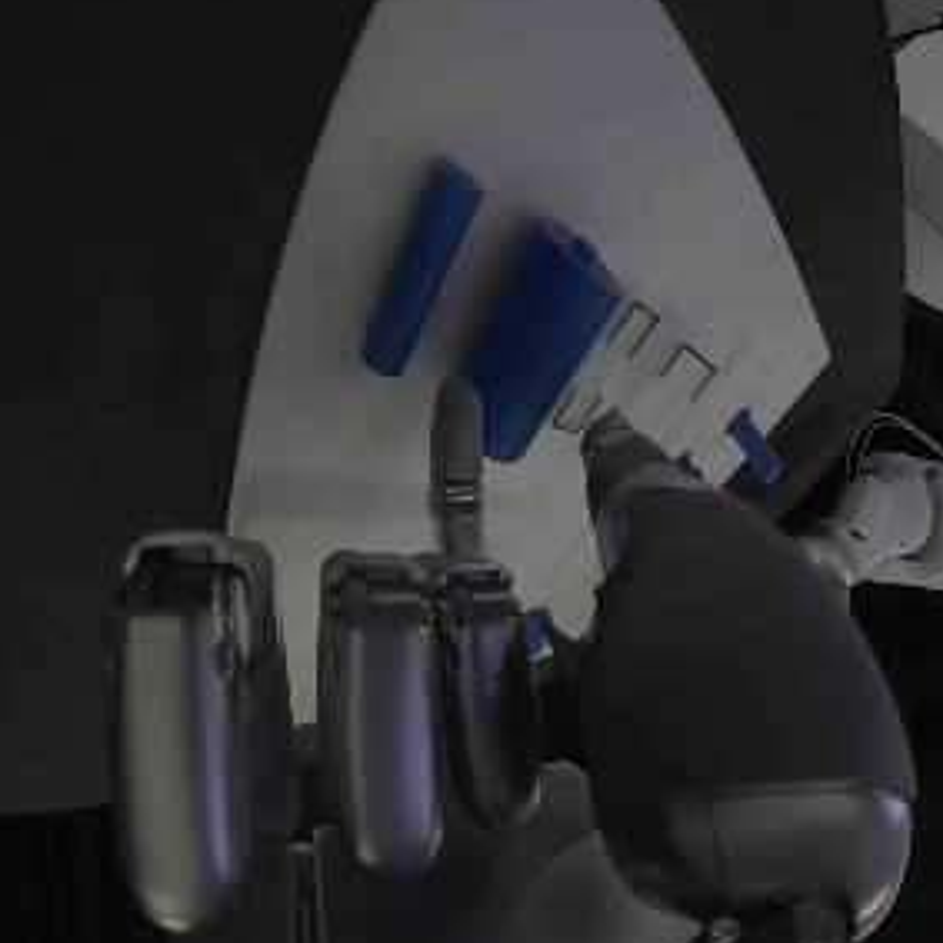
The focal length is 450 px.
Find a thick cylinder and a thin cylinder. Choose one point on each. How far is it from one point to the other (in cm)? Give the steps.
Thick cylinder: pixel (548, 334), depth ≈ 12.2 cm
Thin cylinder: pixel (418, 268), depth ≈ 10.7 cm
Offset across the image ≈ 3.5 cm
Depth offset = 12.2 - 10.7 = 1.5 cm
Total distance = sqrt(offset across the image^2 + depth offset^2) = sqrt(3.5^2 + 1.5^2) = 3.8 cm
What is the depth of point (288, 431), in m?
0.13
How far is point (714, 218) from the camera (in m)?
0.16
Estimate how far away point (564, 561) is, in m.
0.32
